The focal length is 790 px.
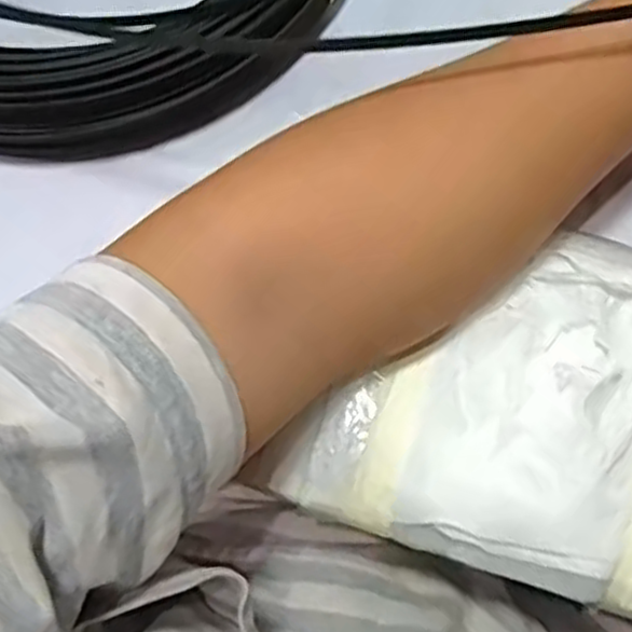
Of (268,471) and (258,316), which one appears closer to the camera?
(258,316)

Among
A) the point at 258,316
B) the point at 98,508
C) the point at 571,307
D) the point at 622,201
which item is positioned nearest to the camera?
the point at 98,508

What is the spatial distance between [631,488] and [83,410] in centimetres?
20.0

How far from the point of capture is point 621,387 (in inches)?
11.85

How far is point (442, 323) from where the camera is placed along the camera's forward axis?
303 millimetres

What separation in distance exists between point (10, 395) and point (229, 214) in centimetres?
9.2

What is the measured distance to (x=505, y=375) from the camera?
306 mm

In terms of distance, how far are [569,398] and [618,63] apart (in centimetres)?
12.8

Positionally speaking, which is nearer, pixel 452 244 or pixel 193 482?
pixel 193 482

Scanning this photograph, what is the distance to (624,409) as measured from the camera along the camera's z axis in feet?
0.98

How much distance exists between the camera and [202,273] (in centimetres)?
26.8

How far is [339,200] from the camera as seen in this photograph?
27.5cm

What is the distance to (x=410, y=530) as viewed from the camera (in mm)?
307

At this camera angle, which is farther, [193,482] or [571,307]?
[571,307]

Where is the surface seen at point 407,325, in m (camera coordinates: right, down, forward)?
(0.034, 0.003, 0.291)

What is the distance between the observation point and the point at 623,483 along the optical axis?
29.6cm

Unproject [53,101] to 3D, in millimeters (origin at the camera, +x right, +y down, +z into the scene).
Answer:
(-115, -95, 348)

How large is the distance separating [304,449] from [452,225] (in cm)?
10.8

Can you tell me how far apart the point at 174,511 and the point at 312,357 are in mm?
66

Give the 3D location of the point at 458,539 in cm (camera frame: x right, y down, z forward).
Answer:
(5.5, 8.3, 30.2)

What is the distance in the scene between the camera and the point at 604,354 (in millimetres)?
301

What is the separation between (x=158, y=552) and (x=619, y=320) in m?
0.19

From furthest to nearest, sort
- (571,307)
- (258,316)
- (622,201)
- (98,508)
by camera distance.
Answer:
(622,201)
(571,307)
(258,316)
(98,508)
